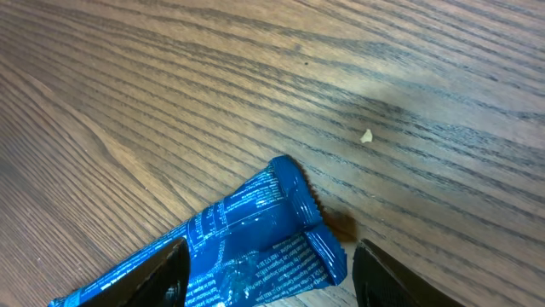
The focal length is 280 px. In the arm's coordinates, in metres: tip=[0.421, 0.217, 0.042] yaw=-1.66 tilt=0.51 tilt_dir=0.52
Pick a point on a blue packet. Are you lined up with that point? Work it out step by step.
Blue packet: at (267, 214)
Where the gripper would land: (288, 231)
Error right in the picture ~ -0.011 m
Error up in the picture ~ 0.006 m
Picture right, in the arm's axes = (cos(yaw), sin(yaw)) = (cos(-1.66), sin(-1.66)) = (-0.089, -0.996)
Picture up, in the arm's axes = (-sin(yaw), cos(yaw)) = (0.996, -0.089)
Move = error right * picture right + error up * picture up = -0.011 * (-0.089, -0.996) + 0.006 * (0.996, -0.089) = (0.007, 0.010) m
Target = tip + move = (0.421, 0.217) + (0.007, 0.010) = (0.428, 0.227) m
Distance to move = sqrt(0.007**2 + 0.010**2) = 0.012 m
Lined up (within 0.02 m)? 0.012 < 0.02, so yes
